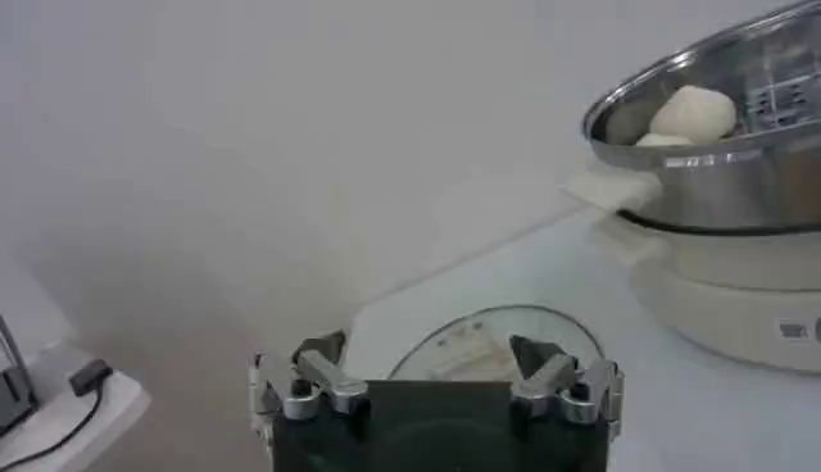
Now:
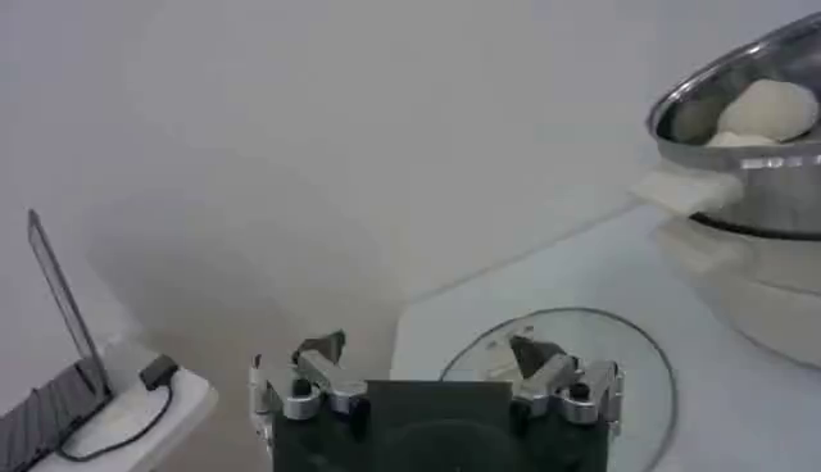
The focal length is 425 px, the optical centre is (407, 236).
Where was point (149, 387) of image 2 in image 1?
[78, 393]
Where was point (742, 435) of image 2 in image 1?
[665, 423]
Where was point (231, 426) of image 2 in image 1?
[181, 433]
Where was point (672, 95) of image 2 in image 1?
[608, 99]
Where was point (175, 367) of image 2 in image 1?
[107, 371]
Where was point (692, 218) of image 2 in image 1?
[620, 216]
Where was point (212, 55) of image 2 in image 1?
[156, 47]
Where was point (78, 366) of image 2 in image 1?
[7, 374]
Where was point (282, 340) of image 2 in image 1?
[236, 345]
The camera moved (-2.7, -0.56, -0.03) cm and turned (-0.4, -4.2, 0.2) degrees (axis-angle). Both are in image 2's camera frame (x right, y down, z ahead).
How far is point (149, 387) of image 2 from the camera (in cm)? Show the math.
In image 1: (78, 393)
Lens distortion: small
With the camera's turn undone = (78, 393) rotated by (0.4, 4.2, -0.2) degrees = (126, 383)
Shift in x = 126 - 149 = -23 px
Pixels from centre = 126 - 407 = -281 px
Depth = (focal length * move right - pixels from centre * move ahead) / shift = (425 * (-2.7) - (-281) * (-0.03)) / (-23) = (-1147.5 - 8.43) / (-23) = -1155.93 / (-23) = 50.3 cm
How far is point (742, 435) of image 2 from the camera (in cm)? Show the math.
In image 1: (665, 423)
Lens distortion: small
With the camera's turn undone = (665, 423) rotated by (0.4, 4.2, -0.2) degrees = (709, 428)
Shift in x = 709 - 742 = -33 px
Pixels from centre = 709 - 407 = 302 px
Depth = (focal length * move right - pixels from centre * move ahead) / shift = (425 * (-2.7) - 302 * (-0.03)) / (-33) = (-1147.5 - (-9.06)) / (-33) = -1138.44 / (-33) = 34.5 cm
